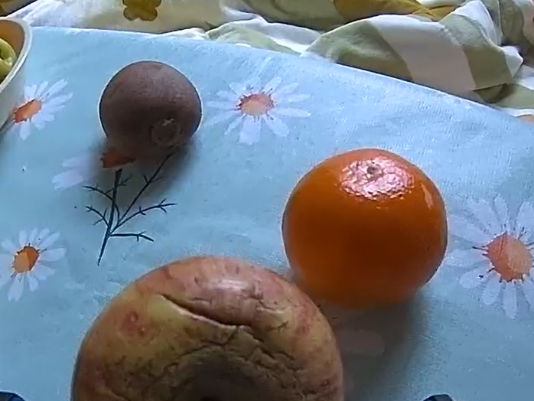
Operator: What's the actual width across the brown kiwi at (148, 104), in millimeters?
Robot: 48mm.
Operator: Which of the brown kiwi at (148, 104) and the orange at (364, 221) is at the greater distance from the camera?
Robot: The brown kiwi.
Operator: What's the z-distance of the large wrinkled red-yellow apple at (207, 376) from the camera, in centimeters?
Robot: 9.9cm.
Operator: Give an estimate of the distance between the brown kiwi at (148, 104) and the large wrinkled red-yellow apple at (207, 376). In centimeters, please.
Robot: 14.7cm.
